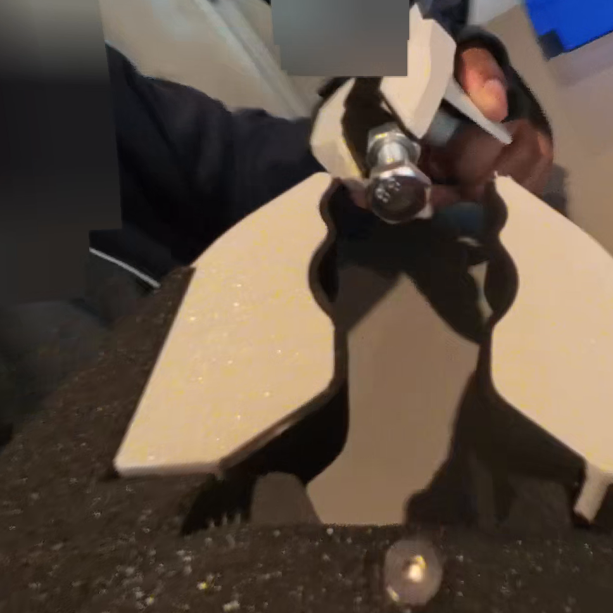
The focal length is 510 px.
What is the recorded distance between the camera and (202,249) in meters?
0.48

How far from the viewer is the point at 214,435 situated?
0.241ft

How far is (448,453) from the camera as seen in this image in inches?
8.39

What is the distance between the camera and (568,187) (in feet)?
0.89

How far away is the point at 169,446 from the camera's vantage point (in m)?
0.07
